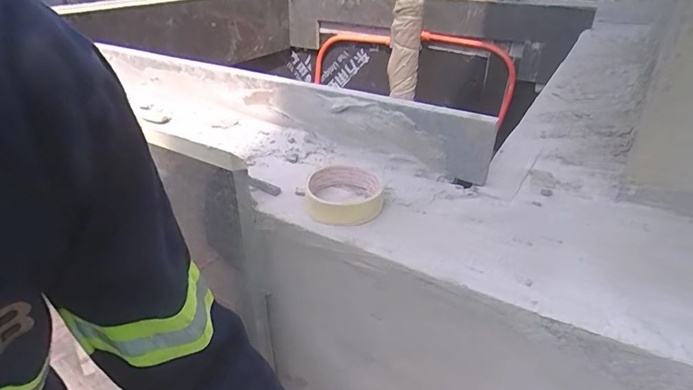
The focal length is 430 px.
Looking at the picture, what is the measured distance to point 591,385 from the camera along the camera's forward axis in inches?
13.03

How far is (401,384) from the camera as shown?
1.498 feet

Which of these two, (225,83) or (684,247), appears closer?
(684,247)

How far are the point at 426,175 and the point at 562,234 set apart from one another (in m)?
0.162

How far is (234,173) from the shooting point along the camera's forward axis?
1.337 feet

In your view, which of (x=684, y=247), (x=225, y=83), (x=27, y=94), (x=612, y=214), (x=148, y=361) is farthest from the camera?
(x=225, y=83)

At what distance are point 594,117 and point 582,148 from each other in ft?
0.408

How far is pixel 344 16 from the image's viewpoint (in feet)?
5.771

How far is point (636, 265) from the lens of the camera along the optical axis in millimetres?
380

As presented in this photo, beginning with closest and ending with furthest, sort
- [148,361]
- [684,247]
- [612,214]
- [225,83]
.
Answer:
[148,361]
[684,247]
[612,214]
[225,83]

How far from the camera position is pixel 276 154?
558 millimetres

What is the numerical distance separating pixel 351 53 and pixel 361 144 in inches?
54.16

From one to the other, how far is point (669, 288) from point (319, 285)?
312mm

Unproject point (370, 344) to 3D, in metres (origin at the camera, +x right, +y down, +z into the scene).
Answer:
(0.026, 0.159, 0.453)

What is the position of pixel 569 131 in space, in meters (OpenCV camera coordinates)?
(0.337, -0.096, 0.643)

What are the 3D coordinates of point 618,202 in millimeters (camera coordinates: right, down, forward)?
(296, 9, 463)

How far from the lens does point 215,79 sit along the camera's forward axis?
0.635 m

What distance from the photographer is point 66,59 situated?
0.224 metres

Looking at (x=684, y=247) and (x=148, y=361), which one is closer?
(x=148, y=361)

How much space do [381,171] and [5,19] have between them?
403mm

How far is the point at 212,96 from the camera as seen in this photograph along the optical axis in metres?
0.654

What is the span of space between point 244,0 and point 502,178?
1471 millimetres

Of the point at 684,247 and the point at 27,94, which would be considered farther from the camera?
the point at 684,247
